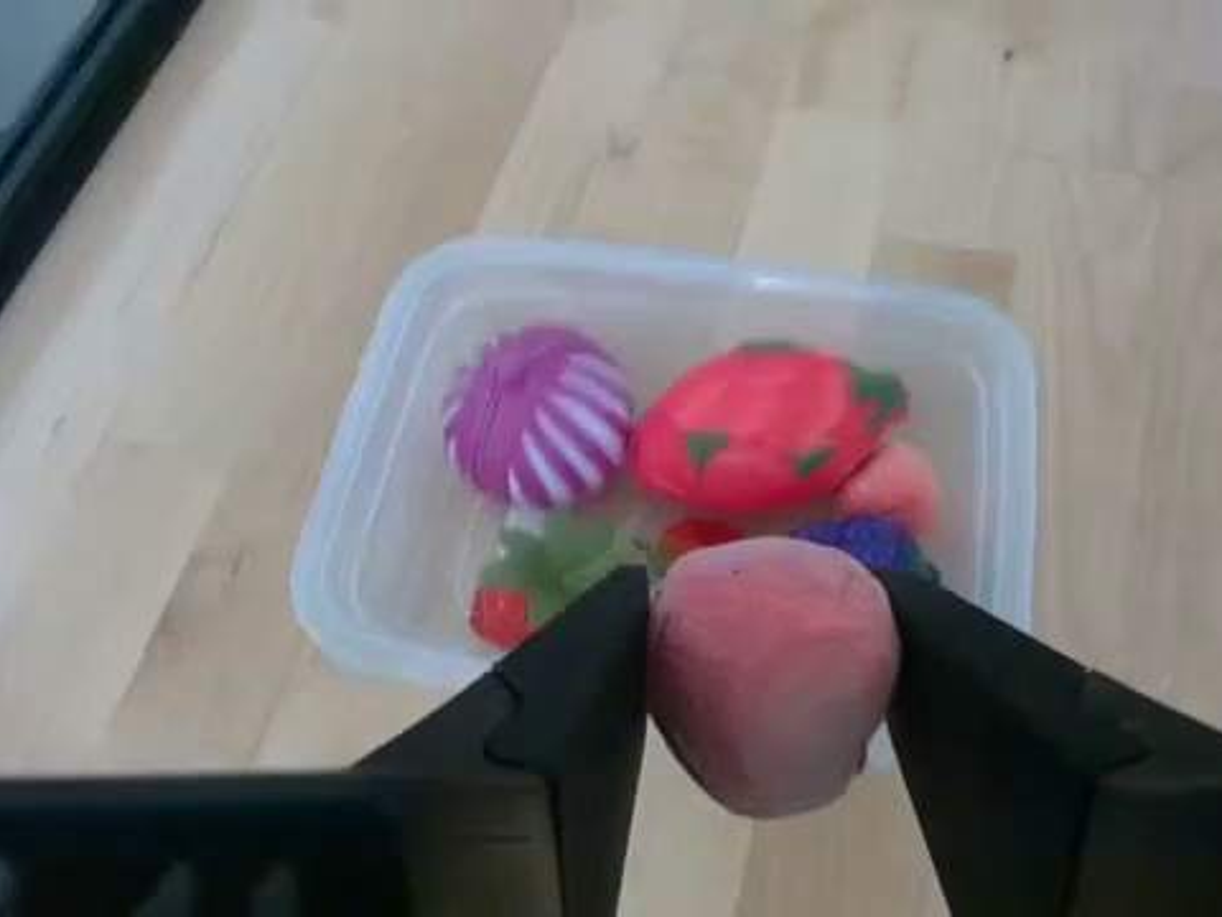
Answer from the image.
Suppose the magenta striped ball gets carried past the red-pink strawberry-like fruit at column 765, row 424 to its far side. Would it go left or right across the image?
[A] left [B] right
B
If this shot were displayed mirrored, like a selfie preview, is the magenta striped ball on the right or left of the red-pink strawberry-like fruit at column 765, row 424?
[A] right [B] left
A
